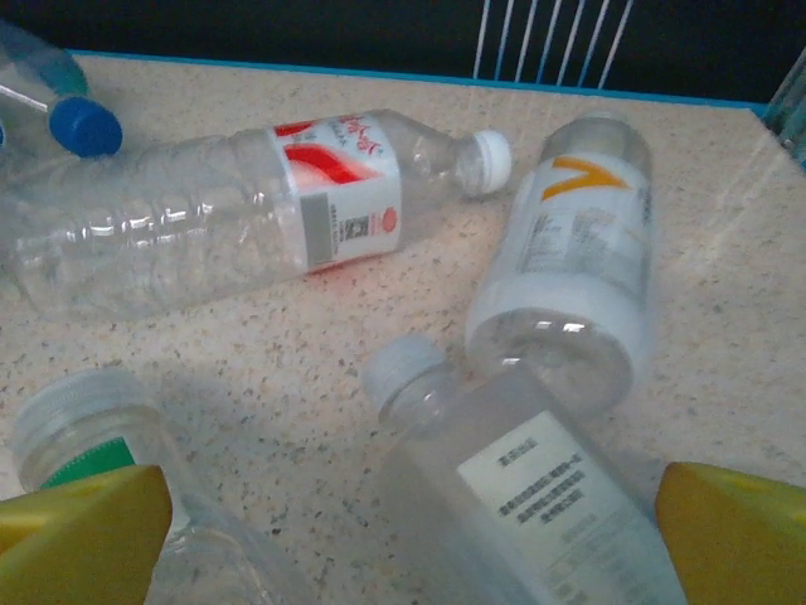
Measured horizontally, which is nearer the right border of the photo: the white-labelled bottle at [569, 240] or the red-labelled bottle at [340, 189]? the white-labelled bottle
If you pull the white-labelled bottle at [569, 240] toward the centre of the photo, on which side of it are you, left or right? left
